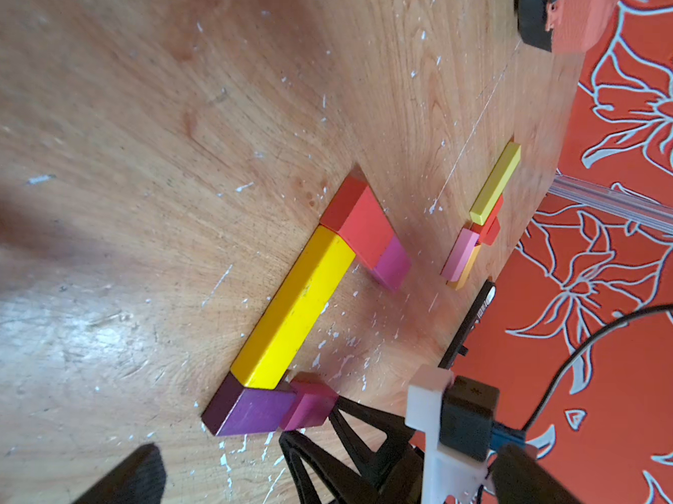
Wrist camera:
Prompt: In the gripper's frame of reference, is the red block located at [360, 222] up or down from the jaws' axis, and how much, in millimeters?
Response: Up by 24 mm.

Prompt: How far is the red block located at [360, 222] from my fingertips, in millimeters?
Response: Roughly 123 mm.

